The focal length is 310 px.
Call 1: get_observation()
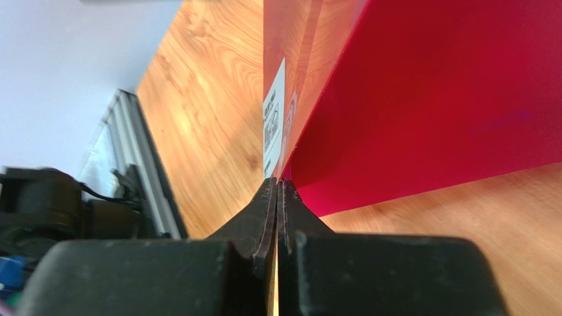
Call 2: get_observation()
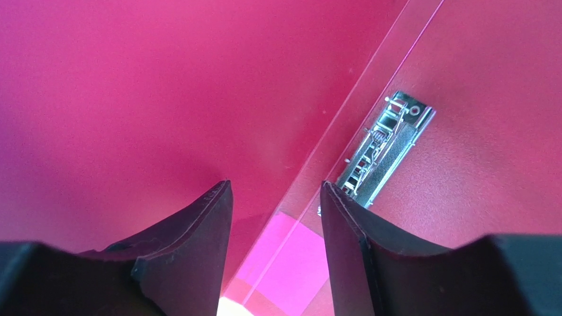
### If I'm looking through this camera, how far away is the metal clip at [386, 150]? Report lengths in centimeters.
~20.5 cm.

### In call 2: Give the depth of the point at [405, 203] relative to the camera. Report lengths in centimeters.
~20.9 cm.

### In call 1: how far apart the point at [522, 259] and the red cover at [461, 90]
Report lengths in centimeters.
~9.3 cm.

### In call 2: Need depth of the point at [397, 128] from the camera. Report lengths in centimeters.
~20.1 cm.

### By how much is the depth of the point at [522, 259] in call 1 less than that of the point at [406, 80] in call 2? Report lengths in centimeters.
5.0 cm.

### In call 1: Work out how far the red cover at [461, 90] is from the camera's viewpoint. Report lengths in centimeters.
~17.5 cm.

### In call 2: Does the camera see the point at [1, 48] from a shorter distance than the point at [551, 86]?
No.

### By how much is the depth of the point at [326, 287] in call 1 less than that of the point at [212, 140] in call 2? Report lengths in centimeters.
20.2 cm.

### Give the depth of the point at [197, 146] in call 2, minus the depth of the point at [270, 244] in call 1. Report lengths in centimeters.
15.4 cm.

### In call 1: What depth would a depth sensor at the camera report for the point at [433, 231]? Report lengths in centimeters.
~17.3 cm.

